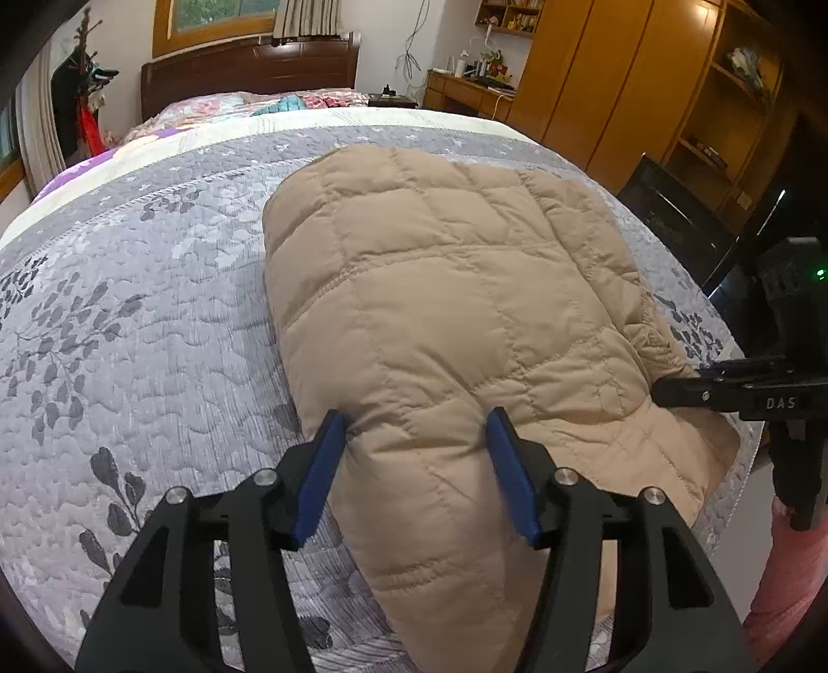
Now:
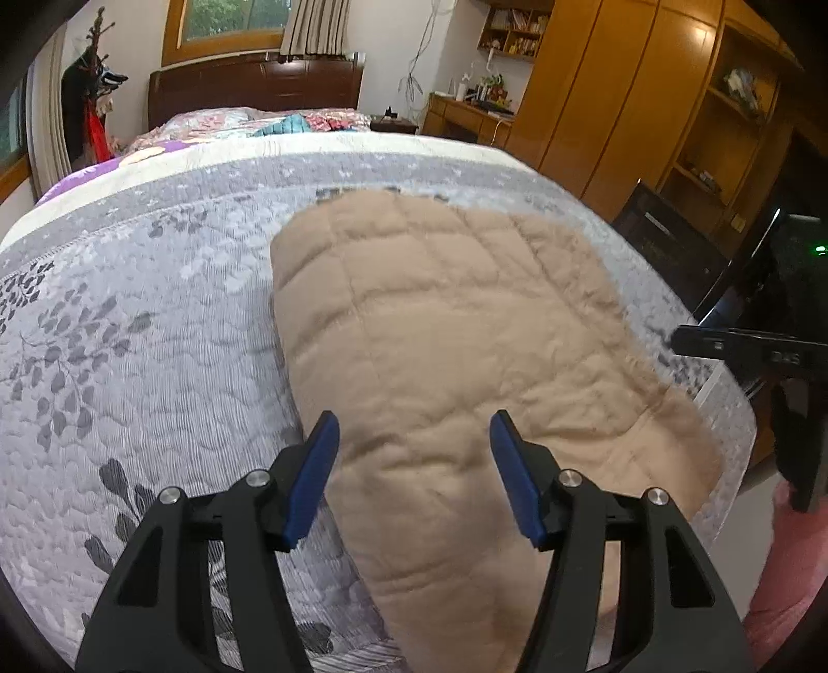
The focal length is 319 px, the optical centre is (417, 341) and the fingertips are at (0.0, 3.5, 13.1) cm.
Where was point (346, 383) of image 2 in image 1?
[338, 354]
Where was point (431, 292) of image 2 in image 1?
[432, 252]
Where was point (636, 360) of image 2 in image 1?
[652, 330]
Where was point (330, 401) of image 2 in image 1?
[321, 374]
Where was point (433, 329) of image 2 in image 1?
[433, 294]
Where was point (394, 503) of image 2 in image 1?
[391, 491]
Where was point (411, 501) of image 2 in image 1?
[410, 489]
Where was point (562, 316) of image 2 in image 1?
[574, 283]
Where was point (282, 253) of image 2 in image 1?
[272, 219]
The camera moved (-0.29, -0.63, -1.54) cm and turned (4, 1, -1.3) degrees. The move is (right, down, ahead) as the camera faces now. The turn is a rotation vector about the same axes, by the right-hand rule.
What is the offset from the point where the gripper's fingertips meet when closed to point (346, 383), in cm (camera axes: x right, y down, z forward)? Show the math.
Same point in image 1: (338, 354)
Lens distortion: small
Corrected for the turn = (338, 354) rotated by (-4, -1, 1.3) degrees = (331, 375)
Parallax in x = 331 − 346 = -15 px
Pixels from centre = 331 − 417 = -86 px
Depth = (focal length × move right − pixels from centre × move ahead) ÷ parallax = (319 × (-0.29) − (-86) × (-1.54)) ÷ (-15) = (-92.51 − 132.44) ÷ (-15) = -224.95 ÷ (-15) = 15.0 cm
Right of the camera = (x − centre x) × depth ÷ focal length = (346 − 417) × 15.0 ÷ 319 = -3.3 cm
Down from the camera = (y − centre y) × depth ÷ focal length = (383 − 341) × 15.0 ÷ 319 = 2.0 cm
From the fingertips = (right, down, depth) − fingertips = (-3.3, 2.0, 15.0) − (0.0, 3.5, 13.1) = (-3.3, -1.5, 1.9) cm
Between the fingers? no
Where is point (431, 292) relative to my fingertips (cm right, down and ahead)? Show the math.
Same point in image 1: (432, 252)
Lens distortion: too large to triangulate
Depth by eye ≈ 17.2 cm
Right of the camera = (x − centre x) × depth ÷ focal length = (431 − 417) × 17.2 ÷ 319 = 0.8 cm
Down from the camera = (y − centre y) × depth ÷ focal length = (292 − 341) × 17.2 ÷ 319 = -2.6 cm
From the fingertips = (right, down, depth) − fingertips = (0.8, -2.6, 17.2) − (0.0, 3.5, 13.1) = (0.8, -6.1, 4.1) cm
Between the fingers? no
